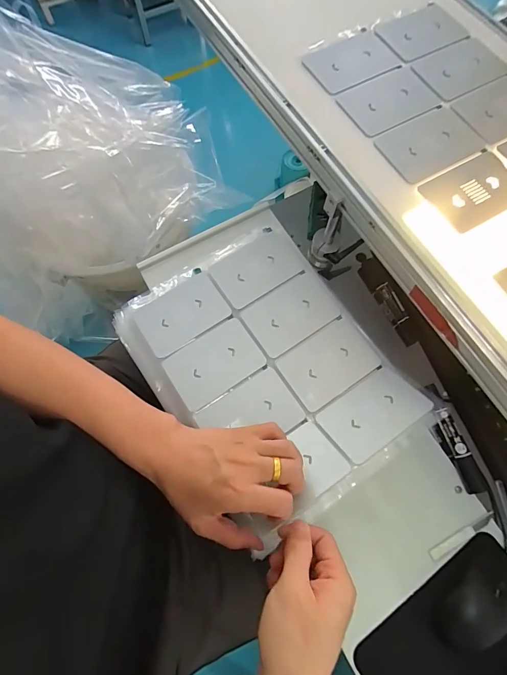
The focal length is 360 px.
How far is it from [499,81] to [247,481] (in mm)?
597

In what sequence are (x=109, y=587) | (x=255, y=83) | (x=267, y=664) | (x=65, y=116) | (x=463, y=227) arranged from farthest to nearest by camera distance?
(x=65, y=116) → (x=255, y=83) → (x=463, y=227) → (x=109, y=587) → (x=267, y=664)

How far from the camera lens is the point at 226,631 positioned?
0.466 m

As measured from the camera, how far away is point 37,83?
0.563 metres

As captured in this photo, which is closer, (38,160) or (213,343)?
(213,343)

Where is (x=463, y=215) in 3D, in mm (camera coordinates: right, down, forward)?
(235, -136, 399)

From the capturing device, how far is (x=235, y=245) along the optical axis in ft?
1.717

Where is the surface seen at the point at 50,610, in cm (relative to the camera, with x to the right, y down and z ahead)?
(-13.8, 18.6, 24.3)

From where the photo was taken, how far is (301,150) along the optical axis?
0.462 m

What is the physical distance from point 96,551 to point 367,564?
1.051 ft

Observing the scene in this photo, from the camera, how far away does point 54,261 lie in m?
0.750

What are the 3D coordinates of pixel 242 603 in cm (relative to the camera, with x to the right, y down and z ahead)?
(-1.4, 34.9, 46.9)

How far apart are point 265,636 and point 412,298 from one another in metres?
0.350

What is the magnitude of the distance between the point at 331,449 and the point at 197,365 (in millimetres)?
192

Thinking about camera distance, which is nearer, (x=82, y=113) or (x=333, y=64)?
(x=333, y=64)

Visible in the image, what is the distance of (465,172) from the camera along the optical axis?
422 millimetres

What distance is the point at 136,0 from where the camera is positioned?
1.642 metres

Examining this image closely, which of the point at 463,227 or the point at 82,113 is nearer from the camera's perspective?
the point at 463,227

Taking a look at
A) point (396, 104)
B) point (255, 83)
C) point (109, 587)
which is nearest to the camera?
point (109, 587)

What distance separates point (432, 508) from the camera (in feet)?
1.489

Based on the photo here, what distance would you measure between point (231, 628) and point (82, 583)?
289 mm

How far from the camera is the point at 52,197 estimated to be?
63.2 cm

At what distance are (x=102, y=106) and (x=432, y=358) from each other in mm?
709
